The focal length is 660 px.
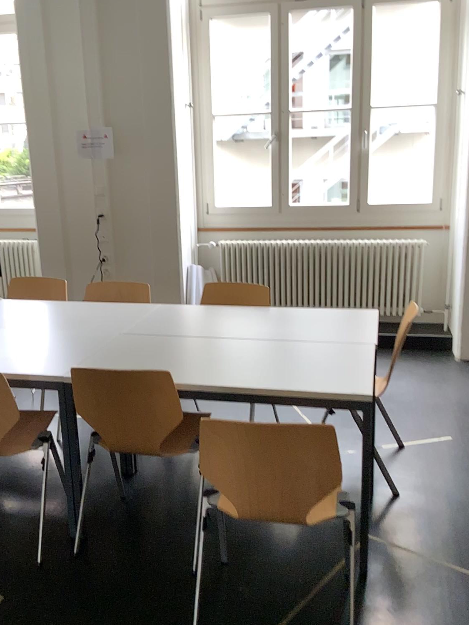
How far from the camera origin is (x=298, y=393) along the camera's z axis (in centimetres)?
241

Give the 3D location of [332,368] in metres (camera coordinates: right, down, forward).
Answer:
(0.39, 0.22, 2.66)

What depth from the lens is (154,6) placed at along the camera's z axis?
4716 mm

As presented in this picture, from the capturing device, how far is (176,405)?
2533mm

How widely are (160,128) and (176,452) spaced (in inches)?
117

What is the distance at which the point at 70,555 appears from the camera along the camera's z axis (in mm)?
2659

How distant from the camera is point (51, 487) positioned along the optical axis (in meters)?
3.12

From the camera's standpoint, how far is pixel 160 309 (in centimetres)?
353

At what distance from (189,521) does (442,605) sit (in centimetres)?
106

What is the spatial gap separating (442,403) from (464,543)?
4.98 feet

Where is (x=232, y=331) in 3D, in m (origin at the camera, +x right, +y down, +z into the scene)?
(-0.01, 0.09, 3.12)

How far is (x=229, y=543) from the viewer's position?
2.68 m

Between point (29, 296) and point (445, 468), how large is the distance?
2.56 meters

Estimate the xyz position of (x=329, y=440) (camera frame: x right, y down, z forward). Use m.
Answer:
(0.28, 0.38, 2.01)

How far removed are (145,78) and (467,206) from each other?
2468 millimetres

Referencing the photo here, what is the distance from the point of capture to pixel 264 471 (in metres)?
2.04

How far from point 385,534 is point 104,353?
143cm

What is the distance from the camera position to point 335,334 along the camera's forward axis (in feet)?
9.94
